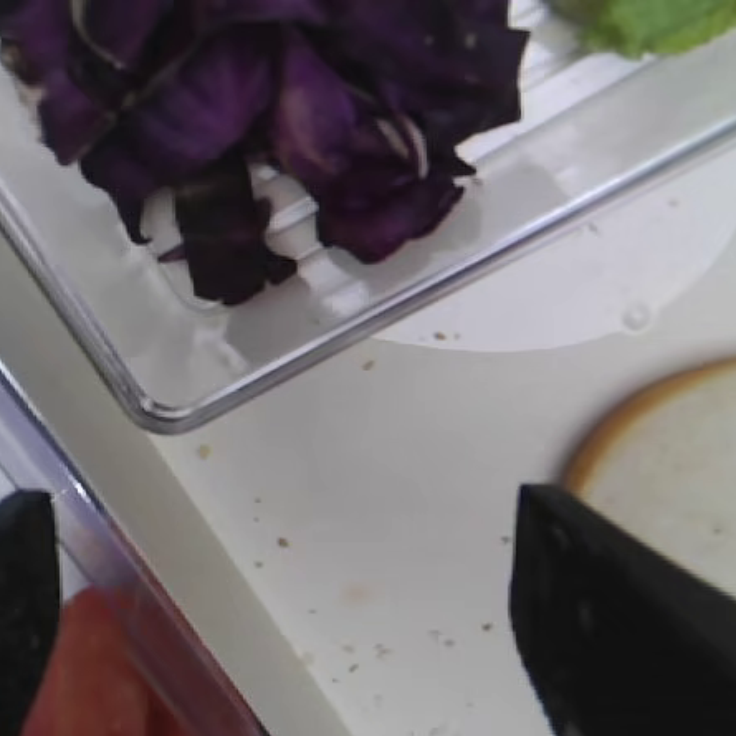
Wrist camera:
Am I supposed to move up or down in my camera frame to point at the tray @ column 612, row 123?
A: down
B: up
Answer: B
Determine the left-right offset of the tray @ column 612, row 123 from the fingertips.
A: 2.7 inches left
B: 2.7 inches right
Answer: B
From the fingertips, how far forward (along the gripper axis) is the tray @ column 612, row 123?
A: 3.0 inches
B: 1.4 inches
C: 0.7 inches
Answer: A
